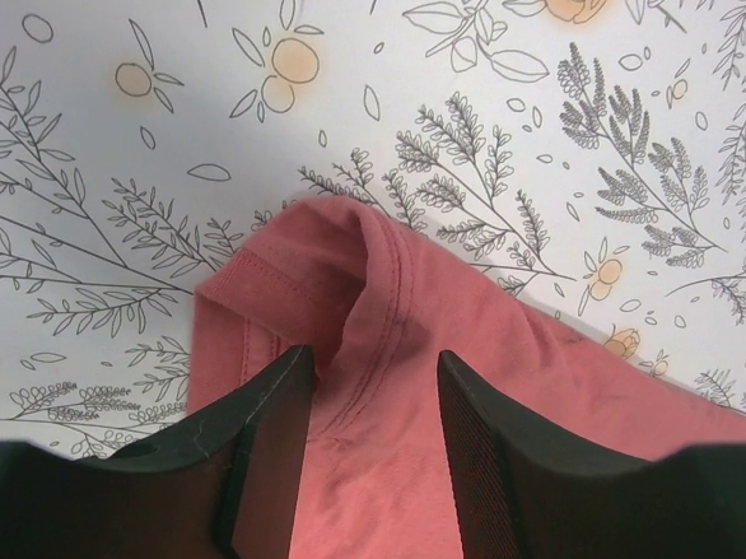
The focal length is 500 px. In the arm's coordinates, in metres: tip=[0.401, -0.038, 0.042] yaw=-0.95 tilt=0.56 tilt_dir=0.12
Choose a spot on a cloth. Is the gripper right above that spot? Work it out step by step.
Cloth: at (336, 279)
Where the gripper would land: (369, 358)
Gap right in the picture ≈ -0.008 m
Gap up in the picture ≈ 0.023 m
Picture right, in the arm's axes = (cos(yaw), sin(yaw)) = (cos(-0.95), sin(-0.95)) = (0.582, -0.813)
Picture up, in the arm's axes = (-sin(yaw), cos(yaw)) = (0.813, 0.582)
Move = gap right · picture right + gap up · picture up = -0.008 · (0.582, -0.813) + 0.023 · (0.813, 0.582) = (0.014, 0.020) m
Target = tip + move = (0.401, -0.038) + (0.014, 0.020) = (0.415, -0.018) m
Distance to move = √(0.014² + 0.020²) = 0.024 m
Lined up (within 0.02 m)? 0.024 ≥ 0.02, so no
